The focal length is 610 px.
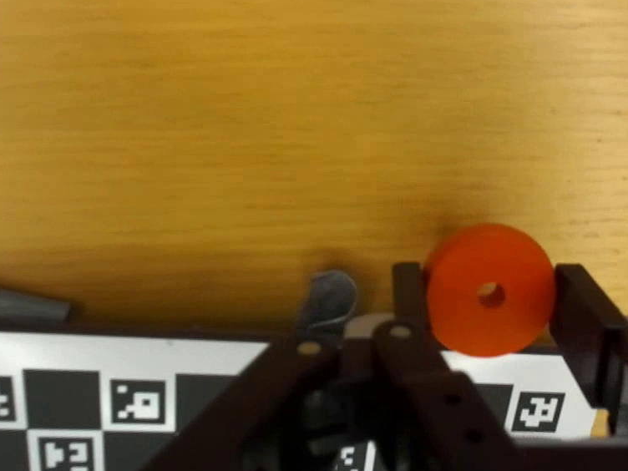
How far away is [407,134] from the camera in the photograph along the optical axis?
17.9 cm

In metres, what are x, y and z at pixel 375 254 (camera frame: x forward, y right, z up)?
(0.191, 0.019, -0.006)

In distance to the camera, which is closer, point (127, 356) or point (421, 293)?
point (421, 293)

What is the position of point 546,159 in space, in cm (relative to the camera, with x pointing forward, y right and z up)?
(18.3, 7.2, 2.3)

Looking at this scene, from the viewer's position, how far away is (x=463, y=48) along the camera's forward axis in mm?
172

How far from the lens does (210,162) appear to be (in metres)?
0.180

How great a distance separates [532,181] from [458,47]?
48 mm

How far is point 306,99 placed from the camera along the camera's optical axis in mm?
175

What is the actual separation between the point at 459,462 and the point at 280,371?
0.041 m

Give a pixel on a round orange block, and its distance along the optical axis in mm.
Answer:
[490,270], 157 mm

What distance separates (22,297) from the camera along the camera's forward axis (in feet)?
0.611

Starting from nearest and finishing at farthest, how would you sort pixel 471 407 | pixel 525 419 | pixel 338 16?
pixel 471 407 < pixel 338 16 < pixel 525 419

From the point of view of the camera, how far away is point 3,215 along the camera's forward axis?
183 millimetres

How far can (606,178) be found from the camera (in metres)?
0.185

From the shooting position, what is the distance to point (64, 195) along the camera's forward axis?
0.182m

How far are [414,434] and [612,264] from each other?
0.132 metres

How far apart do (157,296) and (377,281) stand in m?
0.068

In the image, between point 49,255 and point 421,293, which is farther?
point 49,255
